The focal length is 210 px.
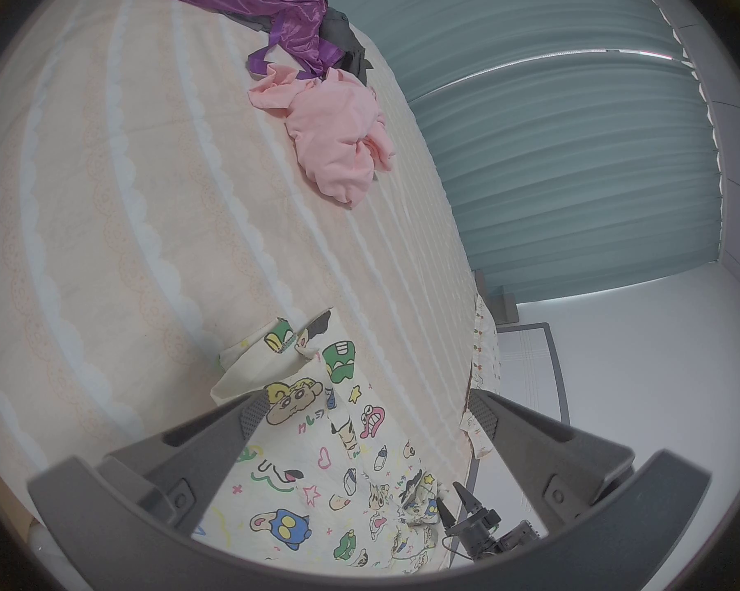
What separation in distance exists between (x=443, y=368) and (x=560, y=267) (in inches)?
57.21

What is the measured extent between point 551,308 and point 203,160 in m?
1.933

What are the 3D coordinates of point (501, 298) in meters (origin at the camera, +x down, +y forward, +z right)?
(0.029, 1.508, 1.031)

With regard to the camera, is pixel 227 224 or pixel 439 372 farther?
pixel 439 372

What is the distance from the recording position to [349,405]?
0.752ft

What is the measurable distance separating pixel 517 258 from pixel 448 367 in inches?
49.56

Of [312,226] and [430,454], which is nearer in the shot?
[312,226]

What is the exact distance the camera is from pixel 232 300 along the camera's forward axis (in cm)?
14.6

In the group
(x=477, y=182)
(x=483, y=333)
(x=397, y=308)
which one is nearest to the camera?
(x=397, y=308)

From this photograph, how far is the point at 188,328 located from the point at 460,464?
867mm

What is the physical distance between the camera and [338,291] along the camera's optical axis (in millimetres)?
244

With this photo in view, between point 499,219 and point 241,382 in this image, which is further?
point 499,219

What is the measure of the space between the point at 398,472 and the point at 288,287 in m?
0.329

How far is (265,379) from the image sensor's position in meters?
0.145

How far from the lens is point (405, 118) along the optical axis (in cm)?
70.0

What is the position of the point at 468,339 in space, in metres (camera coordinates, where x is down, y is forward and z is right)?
(0.181, 0.823, 0.404)

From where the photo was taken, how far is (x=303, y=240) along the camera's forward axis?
0.214 meters

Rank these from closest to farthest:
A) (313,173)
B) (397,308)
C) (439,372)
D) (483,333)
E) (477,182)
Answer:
(313,173) < (397,308) < (439,372) < (483,333) < (477,182)

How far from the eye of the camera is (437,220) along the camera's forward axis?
0.733 m

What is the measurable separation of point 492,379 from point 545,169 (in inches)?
49.58

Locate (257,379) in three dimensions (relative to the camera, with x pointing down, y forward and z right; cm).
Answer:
(6.3, 14.0, -8.3)

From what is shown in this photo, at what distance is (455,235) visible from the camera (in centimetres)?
100.3

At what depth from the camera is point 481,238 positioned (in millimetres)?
1383
